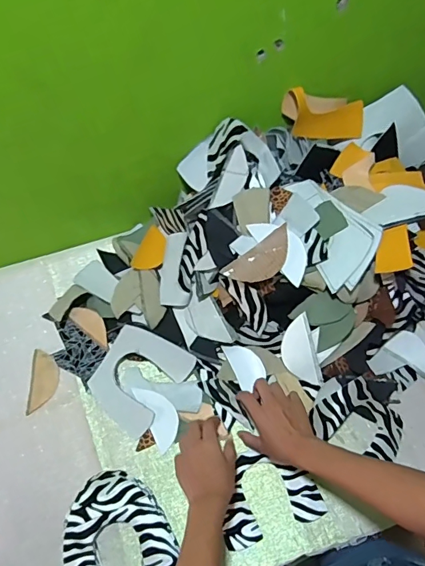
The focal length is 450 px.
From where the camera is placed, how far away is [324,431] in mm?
620

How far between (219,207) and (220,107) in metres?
0.134

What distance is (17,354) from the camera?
0.737 metres

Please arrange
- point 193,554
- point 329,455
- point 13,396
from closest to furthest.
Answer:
point 193,554, point 329,455, point 13,396

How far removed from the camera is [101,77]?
2.001 feet

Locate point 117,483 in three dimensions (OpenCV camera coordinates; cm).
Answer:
(-13.5, 28.7, 61.1)

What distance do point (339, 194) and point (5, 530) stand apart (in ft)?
2.239

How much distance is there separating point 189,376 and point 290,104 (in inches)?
16.91

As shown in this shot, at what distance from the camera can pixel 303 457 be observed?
1.729ft

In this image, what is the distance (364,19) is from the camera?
2.031ft

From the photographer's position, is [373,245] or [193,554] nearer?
[193,554]

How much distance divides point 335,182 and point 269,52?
7.83 inches

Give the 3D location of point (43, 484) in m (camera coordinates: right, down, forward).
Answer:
(-0.245, 0.294, 0.631)

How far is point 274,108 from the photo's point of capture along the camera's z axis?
2.311ft

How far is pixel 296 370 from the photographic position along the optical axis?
0.664 metres

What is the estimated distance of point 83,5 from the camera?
1.734 ft

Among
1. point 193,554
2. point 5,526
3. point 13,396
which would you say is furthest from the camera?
point 13,396

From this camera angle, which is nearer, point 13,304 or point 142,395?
point 142,395

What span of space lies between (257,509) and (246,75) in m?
0.599

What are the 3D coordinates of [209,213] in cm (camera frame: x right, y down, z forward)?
(-0.1, -9.9, 69.7)

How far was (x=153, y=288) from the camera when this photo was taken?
2.376 ft

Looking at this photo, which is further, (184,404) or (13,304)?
(13,304)

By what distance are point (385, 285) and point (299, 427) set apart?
0.810ft
